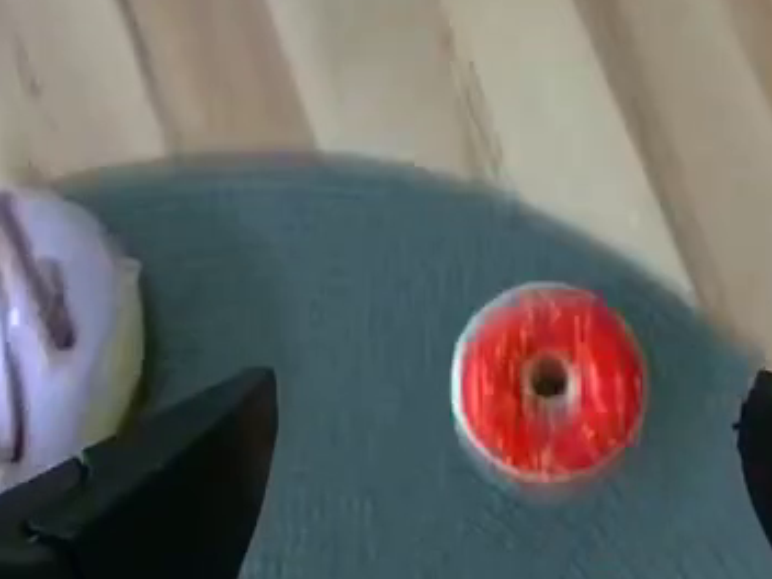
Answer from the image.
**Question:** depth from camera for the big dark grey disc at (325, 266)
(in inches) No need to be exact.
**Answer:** 8 inches

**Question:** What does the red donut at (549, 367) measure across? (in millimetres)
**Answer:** 47 millimetres

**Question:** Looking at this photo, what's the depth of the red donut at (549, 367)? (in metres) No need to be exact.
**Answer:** 0.18 metres

